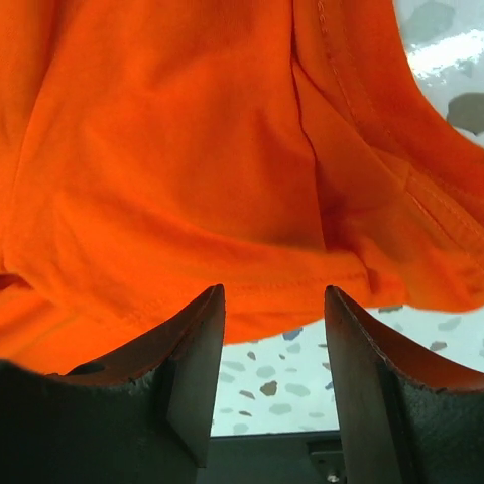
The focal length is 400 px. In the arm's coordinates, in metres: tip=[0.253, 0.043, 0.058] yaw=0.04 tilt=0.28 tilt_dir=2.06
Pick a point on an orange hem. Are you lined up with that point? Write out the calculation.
Orange hem: pixel (279, 285)
Spot straight below the gripper: (282, 250)
Error right in the picture ≈ -0.001 m
Error up in the picture ≈ -0.024 m
Picture right, in the arm's axes = (cos(yaw), sin(yaw)) = (cos(0.04), sin(0.04)) = (0.999, 0.040)
Picture up, in the arm's axes = (-sin(yaw), cos(yaw)) = (-0.040, 0.999)
Move = error right * picture right + error up * picture up = -0.001 * (0.999, 0.040) + (-0.024) * (-0.040, 0.999) = (0.000, -0.024) m
New position = tip + move = (0.253, 0.043) + (0.000, -0.024) = (0.253, 0.019) m
Distance to move = sqrt(0.000^2 + (-0.024)^2) = 0.024 m
Lined up (within 0.02 m)? 0.024 >= 0.02, so no
